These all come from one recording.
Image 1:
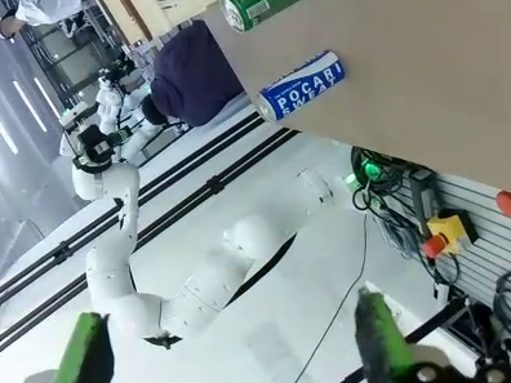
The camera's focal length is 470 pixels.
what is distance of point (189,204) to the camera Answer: 1.75 metres
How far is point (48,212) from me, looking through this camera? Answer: 4.76 metres
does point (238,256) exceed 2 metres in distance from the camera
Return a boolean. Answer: False
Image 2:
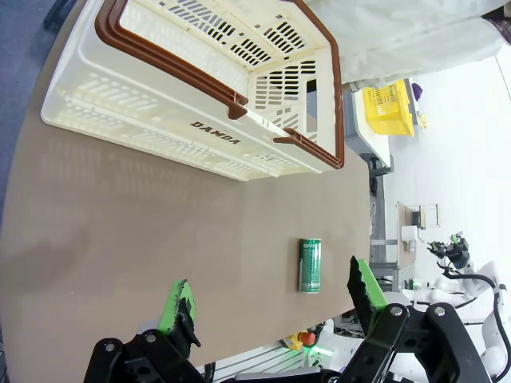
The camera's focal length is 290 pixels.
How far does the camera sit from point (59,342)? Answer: 0.26 metres
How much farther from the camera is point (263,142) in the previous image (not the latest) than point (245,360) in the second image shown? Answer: 1.08 metres
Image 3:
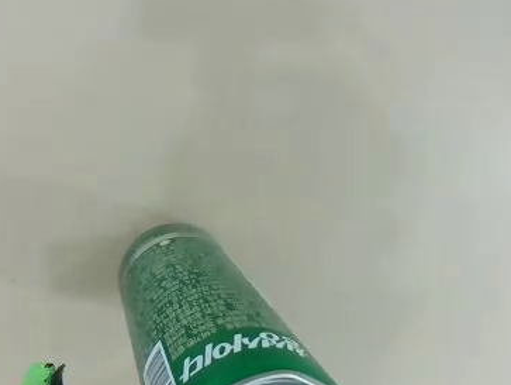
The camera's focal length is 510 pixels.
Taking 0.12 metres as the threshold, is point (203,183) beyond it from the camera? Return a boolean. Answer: True
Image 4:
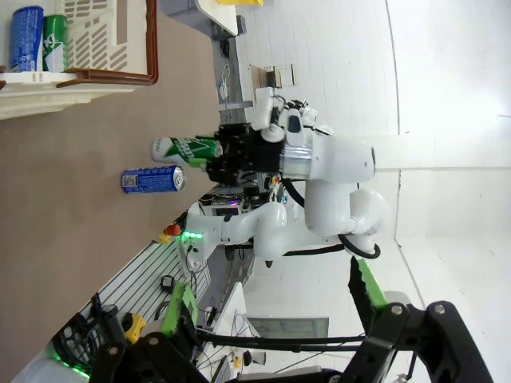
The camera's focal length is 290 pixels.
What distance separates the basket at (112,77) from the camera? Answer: 0.26 metres
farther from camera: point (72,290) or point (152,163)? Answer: Point (152,163)
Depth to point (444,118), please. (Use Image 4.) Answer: 3.58 metres
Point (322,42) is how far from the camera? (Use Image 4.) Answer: 3.77 metres
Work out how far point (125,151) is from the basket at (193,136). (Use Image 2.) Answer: 0.11 metres
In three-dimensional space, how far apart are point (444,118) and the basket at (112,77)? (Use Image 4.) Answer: 4.57 metres
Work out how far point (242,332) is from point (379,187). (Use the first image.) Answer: 0.69 metres
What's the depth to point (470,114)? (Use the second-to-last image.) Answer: 0.26 metres
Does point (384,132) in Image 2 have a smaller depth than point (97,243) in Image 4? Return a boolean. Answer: False
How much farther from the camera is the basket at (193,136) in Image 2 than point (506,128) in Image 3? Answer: 0.07 metres
